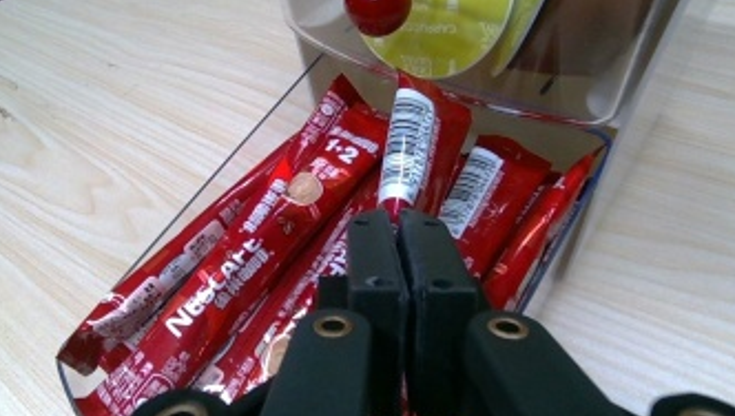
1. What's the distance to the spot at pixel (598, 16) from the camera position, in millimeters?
Roughly 118 mm from the viewpoint.
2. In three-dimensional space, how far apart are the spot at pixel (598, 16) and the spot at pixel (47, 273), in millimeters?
About 279 mm apart.
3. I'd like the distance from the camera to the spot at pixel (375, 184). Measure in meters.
About 0.180 m.
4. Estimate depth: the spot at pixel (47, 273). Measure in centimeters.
Close to 25.3 cm.
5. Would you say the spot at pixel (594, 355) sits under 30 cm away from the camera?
Yep.
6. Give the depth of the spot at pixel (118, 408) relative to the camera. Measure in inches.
Around 5.5 in.
